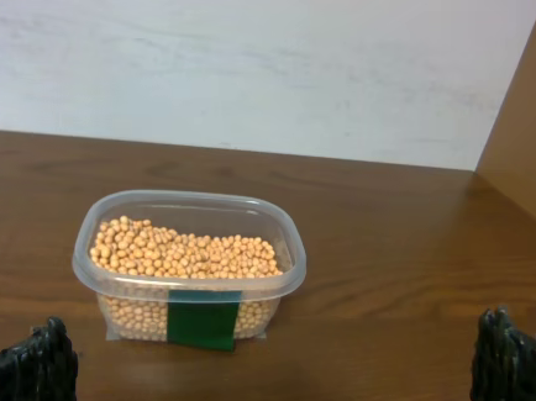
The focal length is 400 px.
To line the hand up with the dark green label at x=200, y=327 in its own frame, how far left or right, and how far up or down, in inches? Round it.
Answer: 2 left, then 4 down
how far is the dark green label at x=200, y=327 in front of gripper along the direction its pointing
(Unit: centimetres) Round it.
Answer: 15
